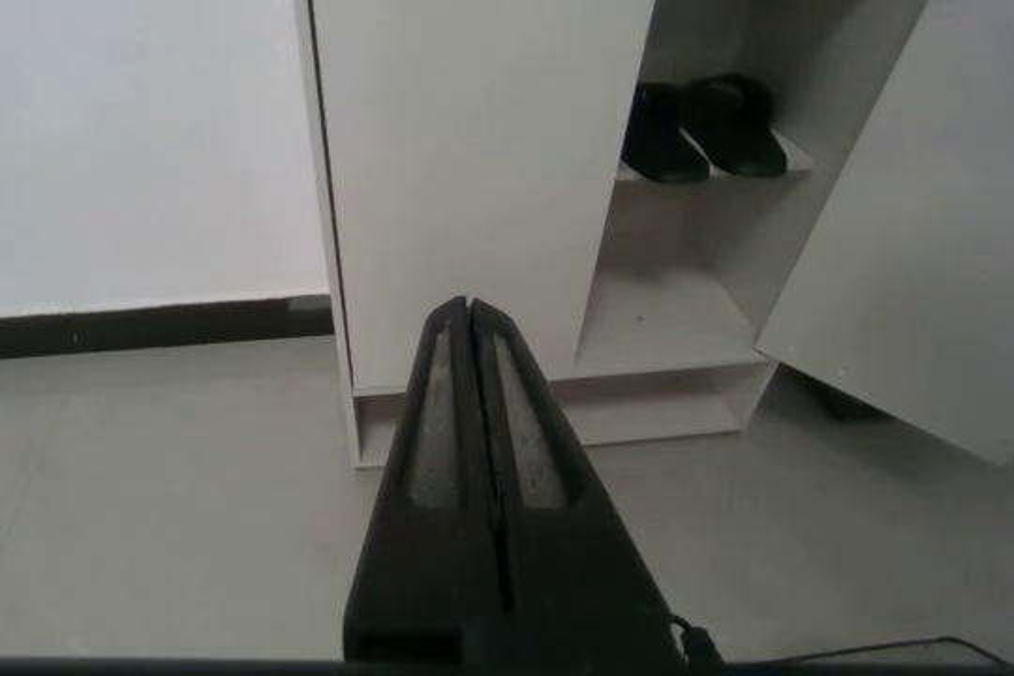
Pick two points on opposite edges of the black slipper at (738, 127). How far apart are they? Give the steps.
Physical size ≈ 8.3 cm
Edge pixels: (691, 137), (771, 121)
Size in pixels = √((771 − 691)² + (137 − 121)²) = 82 px
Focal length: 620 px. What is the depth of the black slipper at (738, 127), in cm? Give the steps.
Depth = focal length × physical size ÷ size in pixels = 620 × 8.3 ÷ 82 = 62.8 cm
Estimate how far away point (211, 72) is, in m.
0.655
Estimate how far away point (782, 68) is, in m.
0.629
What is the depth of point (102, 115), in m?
0.672
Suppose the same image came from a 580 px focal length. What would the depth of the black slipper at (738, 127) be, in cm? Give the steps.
Depth = focal length × physical size ÷ size in pixels = 580 × 8.3 ÷ 82 = 58.7 cm
